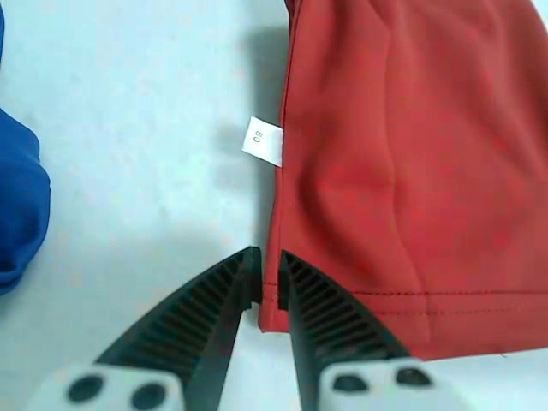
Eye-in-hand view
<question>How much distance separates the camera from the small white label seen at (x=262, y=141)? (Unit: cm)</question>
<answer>Approximately 14.9 centimeters.</answer>
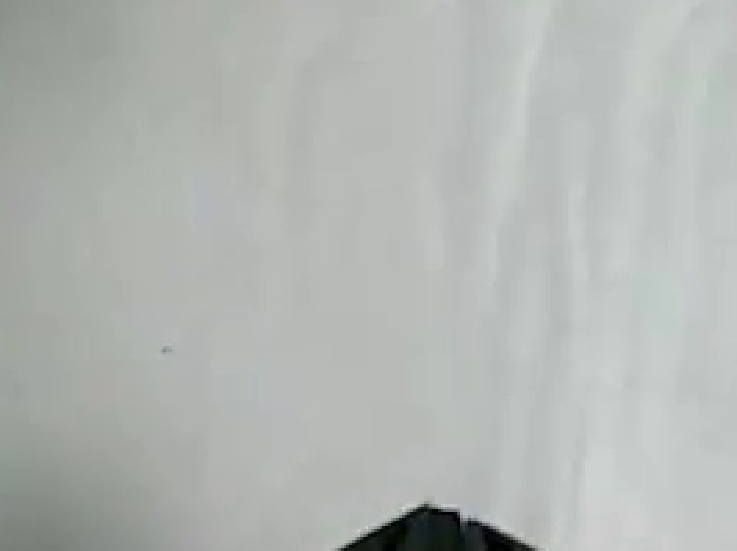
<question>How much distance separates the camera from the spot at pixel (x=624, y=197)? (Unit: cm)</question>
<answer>Approximately 19.7 centimeters.</answer>
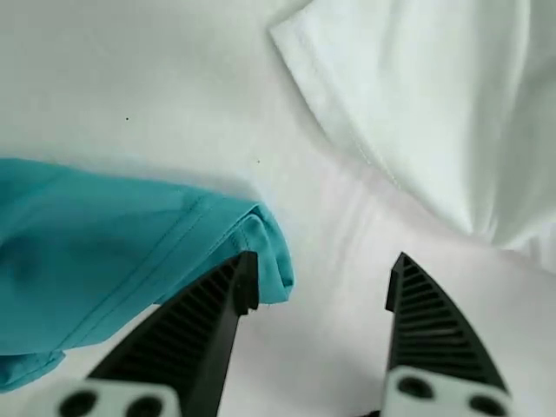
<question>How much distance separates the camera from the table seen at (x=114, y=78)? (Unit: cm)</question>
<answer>Approximately 17.5 centimeters.</answer>
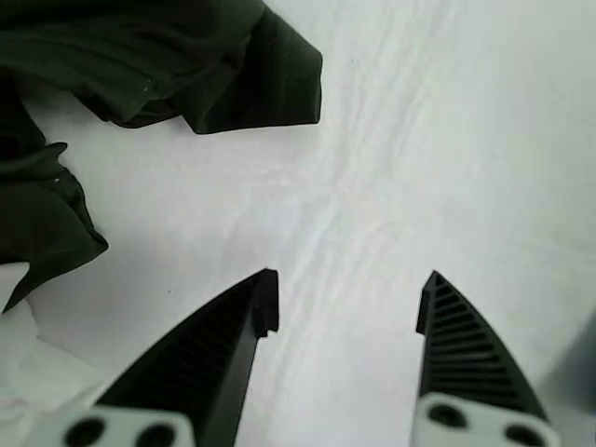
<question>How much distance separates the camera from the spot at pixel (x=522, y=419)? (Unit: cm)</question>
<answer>Approximately 7.4 centimeters.</answer>
